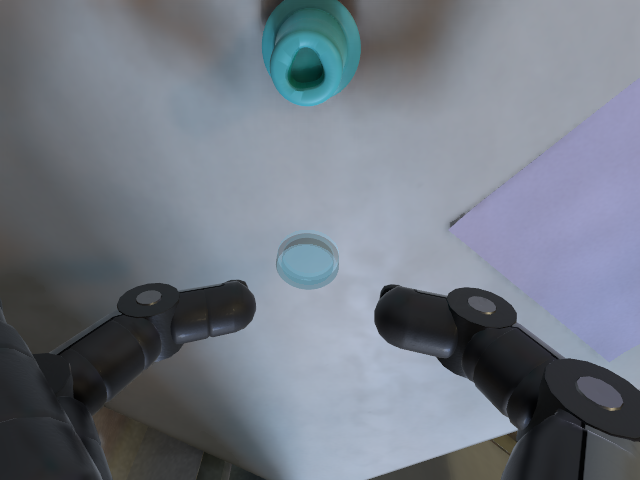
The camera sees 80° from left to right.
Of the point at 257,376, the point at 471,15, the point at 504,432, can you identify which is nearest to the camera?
the point at 471,15

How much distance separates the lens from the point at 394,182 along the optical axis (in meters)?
0.165

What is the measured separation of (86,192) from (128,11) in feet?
0.271

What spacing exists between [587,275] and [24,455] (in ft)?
0.741

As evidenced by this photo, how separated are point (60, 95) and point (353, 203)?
125mm

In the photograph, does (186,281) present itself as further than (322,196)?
Yes

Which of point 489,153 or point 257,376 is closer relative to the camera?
point 489,153

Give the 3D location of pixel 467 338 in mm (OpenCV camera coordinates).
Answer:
(41, 27, 105)

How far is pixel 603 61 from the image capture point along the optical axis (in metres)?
0.133

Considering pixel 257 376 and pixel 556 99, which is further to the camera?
pixel 257 376

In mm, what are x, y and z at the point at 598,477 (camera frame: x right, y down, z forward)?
(47, 40, 64)

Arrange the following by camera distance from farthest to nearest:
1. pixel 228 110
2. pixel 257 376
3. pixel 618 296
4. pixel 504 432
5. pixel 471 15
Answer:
pixel 504 432, pixel 257 376, pixel 618 296, pixel 228 110, pixel 471 15

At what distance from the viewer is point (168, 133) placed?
0.155 metres

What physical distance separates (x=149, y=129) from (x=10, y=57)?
0.170 ft

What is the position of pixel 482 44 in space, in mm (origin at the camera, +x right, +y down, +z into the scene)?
(56, -68, 131)

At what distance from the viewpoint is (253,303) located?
11.5cm

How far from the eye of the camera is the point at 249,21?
5.11 inches

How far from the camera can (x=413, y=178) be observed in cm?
16.3

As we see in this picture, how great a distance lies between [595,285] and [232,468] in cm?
46.0

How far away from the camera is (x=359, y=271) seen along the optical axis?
196mm

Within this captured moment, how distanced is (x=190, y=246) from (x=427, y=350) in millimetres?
129

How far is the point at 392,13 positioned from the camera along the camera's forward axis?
0.127 meters

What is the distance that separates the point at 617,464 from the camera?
0.219ft
